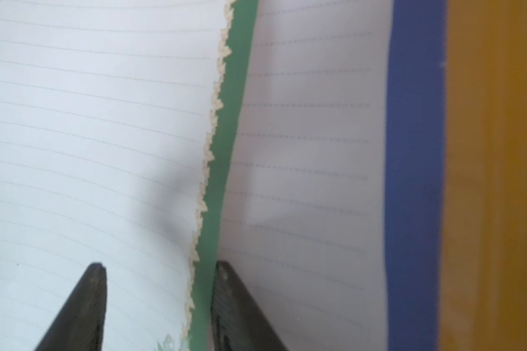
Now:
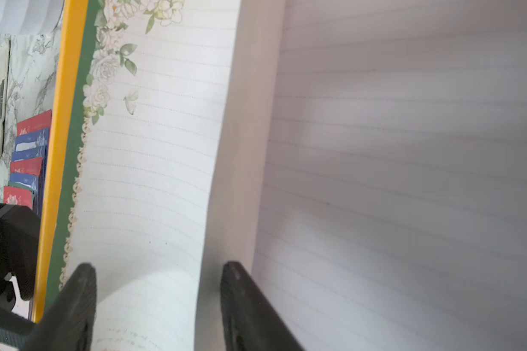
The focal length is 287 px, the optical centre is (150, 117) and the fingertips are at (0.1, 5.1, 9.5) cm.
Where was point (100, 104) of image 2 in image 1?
out of view
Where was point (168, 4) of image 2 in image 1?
out of view
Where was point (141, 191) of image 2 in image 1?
out of view
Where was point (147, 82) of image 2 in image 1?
out of view
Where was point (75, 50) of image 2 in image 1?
out of view
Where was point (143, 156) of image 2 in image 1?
out of view
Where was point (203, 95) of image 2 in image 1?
[54, 84]
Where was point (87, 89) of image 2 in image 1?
out of view
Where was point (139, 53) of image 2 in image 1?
out of view
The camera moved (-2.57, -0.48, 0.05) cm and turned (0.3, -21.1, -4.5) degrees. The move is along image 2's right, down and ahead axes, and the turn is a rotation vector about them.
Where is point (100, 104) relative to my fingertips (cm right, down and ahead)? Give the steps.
Match in image 1: out of view, so can't triangulate
Depth by eye ≈ 15.5 cm
Right of the camera = (x - centre x) * depth / focal length = (100 - 150) * 15.5 / 287 = -2.7 cm
Down from the camera = (y - centre y) * depth / focal length = (104 - 117) * 15.5 / 287 = -0.7 cm
Offset = (right, down, depth) - fingertips = (-2.7, -0.7, 15.5) - (0.1, 5.1, 9.5) = (-2.8, -5.8, 6.0) cm
Is that point where the fingertips would close? no
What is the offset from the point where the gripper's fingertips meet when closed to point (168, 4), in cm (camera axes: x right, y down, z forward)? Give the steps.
Match in image 1: out of view, so can't triangulate
Depth by eye ≈ 15.6 cm
Right of the camera ≈ 1.0 cm
Down from the camera ≈ -5.7 cm
Offset = (right, down, depth) - fingertips = (1.0, -5.7, 15.6) - (0.1, 5.1, 9.5) = (0.9, -10.8, 6.1) cm
Is that point where the fingertips would close? no
